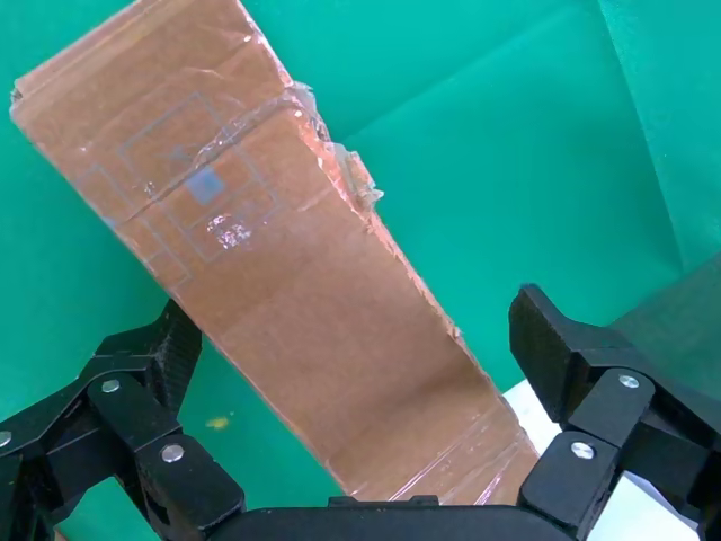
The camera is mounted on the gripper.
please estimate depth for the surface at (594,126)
40.5 cm

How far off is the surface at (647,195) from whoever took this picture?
44.1 cm

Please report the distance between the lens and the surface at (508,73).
36.9 cm

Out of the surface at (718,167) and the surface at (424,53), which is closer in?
the surface at (424,53)

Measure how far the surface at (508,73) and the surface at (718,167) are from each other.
22.9 cm

